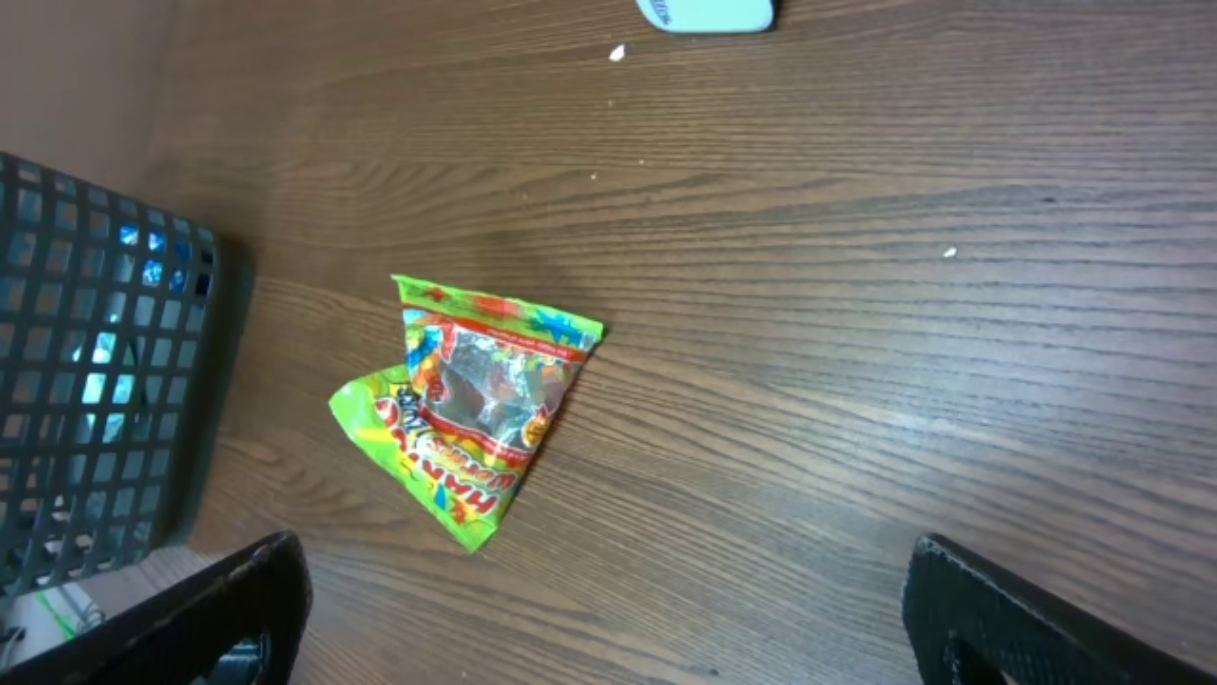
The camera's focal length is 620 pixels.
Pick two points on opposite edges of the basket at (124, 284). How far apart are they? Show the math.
Real size: about 35.9 cm
Edge pixels: (125, 196), (125, 564)
Apparent size = 564 - 196 = 368 px
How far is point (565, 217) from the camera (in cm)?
43.9
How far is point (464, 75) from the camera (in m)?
0.52
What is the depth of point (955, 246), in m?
0.31
